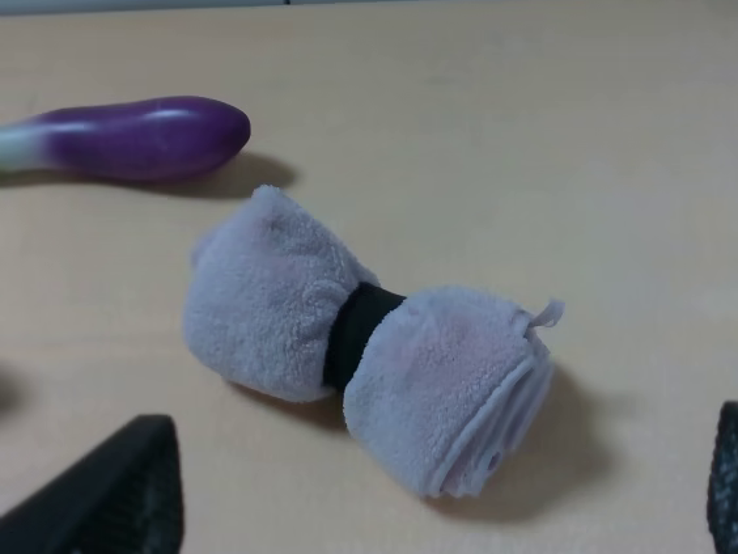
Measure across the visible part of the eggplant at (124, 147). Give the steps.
True size ≈ 4.8 cm
Endpoints: (121, 104), (127, 181)
Apparent size = √((127 - 121)² + (181 - 104)²) = 77 px
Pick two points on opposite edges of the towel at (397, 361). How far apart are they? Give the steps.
True size ≈ 17.3 cm
Endpoints: (192, 279), (532, 416)
Apparent size = √((532 - 192)² + (416 - 279)²) = 367 px
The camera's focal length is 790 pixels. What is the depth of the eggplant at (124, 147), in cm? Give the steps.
Depth = focal length × true size / apparent size = 790 × 4.8 / 77 = 49.2 cm
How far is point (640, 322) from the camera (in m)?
0.459
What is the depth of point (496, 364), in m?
0.336
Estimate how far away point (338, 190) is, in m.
0.533
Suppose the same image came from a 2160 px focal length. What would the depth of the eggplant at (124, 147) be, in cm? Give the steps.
Depth = focal length × true size / apparent size = 2160 × 4.8 / 77 = 134.6 cm
